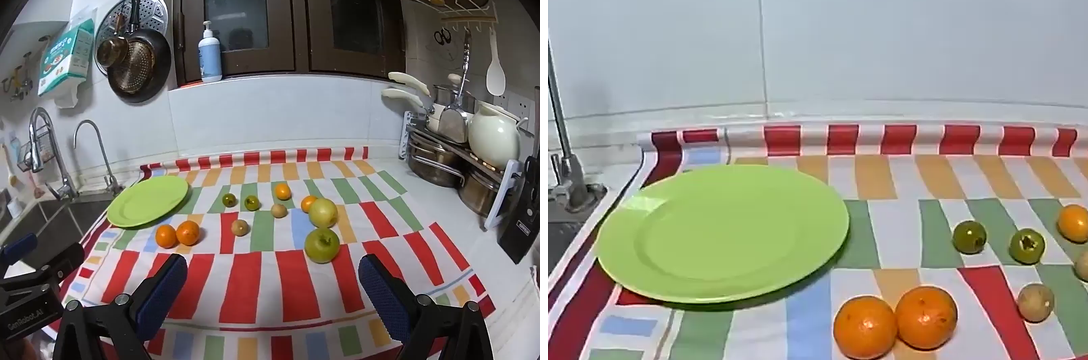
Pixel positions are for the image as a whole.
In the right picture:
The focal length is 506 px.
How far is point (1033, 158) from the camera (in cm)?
58.3
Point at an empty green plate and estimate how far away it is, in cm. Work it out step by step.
Position in the image: (723, 237)
Edge pixels: (596, 239), (849, 228)
Size in pixels = sqrt((849 - 596)**2 + (239 - 228)**2) = 253 px
Actual size ~ 22.1 cm
Depth = focal length * actual size / size in pixels = 506 * 22.1 / 253 = 44.2 cm
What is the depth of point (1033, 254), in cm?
39.0
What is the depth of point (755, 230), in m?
0.45
